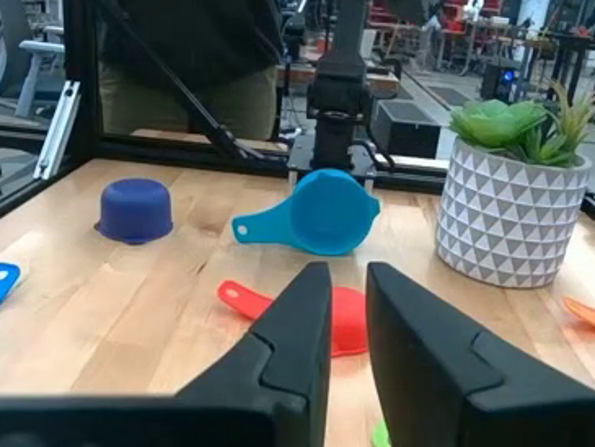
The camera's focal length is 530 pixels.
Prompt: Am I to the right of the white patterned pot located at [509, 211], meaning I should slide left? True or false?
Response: False

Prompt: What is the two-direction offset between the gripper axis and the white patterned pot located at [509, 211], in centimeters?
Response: Right 17.6 cm, down 12.4 cm

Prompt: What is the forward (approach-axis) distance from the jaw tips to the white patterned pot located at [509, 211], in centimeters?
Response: 35.9 cm

